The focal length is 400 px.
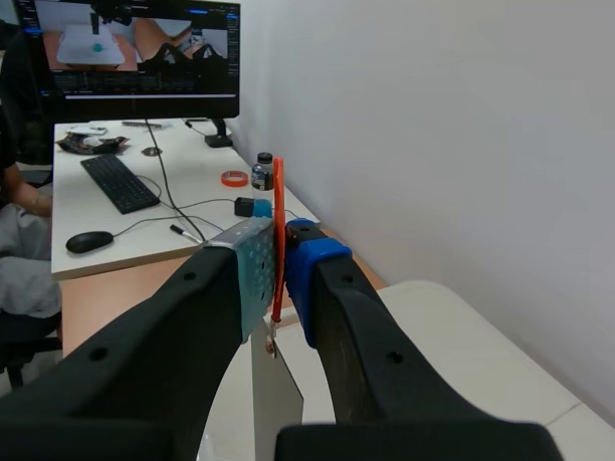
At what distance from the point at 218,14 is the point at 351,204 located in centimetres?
72.6

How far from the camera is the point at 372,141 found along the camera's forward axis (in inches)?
36.22

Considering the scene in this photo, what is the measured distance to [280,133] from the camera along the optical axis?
4.308 ft

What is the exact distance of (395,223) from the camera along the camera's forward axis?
0.906 meters

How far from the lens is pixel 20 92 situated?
6.361 ft

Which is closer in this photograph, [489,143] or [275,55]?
[489,143]

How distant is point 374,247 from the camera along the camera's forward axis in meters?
0.992

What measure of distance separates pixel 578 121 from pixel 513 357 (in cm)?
34.3

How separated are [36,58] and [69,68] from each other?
7.8 centimetres

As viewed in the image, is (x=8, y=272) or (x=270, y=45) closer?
(x=8, y=272)

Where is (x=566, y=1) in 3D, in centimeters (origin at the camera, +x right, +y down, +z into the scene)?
(35.5, -31.5, 51.7)

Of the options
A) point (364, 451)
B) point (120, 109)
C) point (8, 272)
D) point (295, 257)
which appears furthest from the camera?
point (120, 109)

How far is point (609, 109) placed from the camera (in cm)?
49.9

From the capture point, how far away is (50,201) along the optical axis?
1131 mm

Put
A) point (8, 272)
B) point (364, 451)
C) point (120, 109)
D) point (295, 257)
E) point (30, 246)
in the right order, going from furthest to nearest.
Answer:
point (120, 109)
point (30, 246)
point (8, 272)
point (295, 257)
point (364, 451)

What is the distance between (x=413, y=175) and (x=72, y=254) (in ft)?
2.626

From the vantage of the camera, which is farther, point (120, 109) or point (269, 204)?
point (120, 109)

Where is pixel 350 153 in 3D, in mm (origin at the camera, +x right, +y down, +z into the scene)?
(110, -199, 1004)

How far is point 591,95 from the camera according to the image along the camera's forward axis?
51.3 cm

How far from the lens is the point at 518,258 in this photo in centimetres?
65.2

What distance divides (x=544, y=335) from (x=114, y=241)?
37.46 inches

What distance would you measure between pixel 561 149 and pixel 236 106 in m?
1.056

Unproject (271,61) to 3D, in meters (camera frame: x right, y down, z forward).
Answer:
(-0.117, -0.554, 1.279)
